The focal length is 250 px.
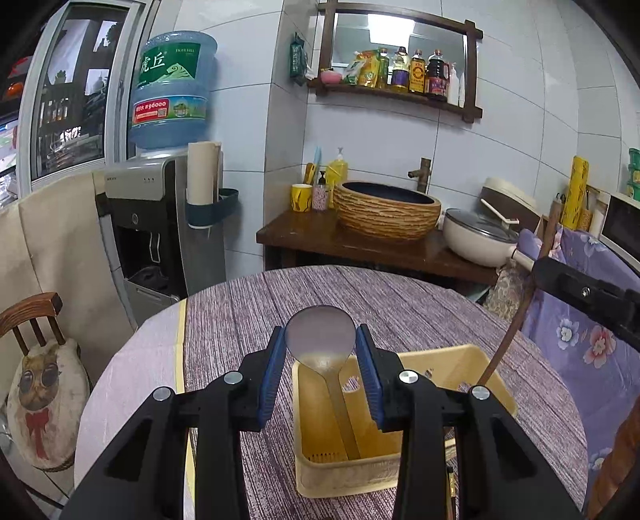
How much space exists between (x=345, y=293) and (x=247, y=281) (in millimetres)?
198

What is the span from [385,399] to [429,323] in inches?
15.58

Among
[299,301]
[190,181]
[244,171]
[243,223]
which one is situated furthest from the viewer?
[243,223]

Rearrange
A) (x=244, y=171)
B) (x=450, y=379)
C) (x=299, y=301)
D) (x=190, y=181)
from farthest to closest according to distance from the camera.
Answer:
(x=244, y=171), (x=190, y=181), (x=299, y=301), (x=450, y=379)

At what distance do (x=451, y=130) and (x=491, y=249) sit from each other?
61.1cm

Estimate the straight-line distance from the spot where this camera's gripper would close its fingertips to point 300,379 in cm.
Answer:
3.2

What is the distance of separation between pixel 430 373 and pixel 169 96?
2.594 ft

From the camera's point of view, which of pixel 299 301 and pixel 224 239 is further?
pixel 224 239

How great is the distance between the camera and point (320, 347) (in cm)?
11.4

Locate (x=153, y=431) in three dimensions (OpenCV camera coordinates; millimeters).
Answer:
(-49, 48, 47)

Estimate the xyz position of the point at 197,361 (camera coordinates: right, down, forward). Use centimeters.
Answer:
(-17.0, 12.8, 29.0)

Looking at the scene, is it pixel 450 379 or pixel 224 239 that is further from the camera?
pixel 224 239

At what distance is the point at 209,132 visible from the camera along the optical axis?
2.247 feet

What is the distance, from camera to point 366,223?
2.358 ft

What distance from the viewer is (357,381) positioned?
0.519 ft

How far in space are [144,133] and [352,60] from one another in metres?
0.851

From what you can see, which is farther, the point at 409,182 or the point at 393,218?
the point at 409,182

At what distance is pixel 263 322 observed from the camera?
38.7cm

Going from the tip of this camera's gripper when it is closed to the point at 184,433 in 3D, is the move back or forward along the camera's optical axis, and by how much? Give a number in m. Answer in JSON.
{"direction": "back", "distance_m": 0.071}

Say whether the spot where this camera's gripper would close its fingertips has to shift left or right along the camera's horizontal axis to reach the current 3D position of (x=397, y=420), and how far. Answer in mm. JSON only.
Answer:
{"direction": "right", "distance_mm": 25}

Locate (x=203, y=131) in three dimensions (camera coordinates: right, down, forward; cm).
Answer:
(-37.6, -44.3, 63.5)

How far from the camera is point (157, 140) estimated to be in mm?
517

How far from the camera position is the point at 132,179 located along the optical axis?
1.624 ft

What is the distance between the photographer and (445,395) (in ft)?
0.227

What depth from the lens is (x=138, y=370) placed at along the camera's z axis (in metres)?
0.248

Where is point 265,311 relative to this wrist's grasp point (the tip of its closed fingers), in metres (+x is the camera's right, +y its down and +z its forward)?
(-0.094, 0.039, 0.278)

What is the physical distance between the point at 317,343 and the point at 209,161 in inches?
23.15
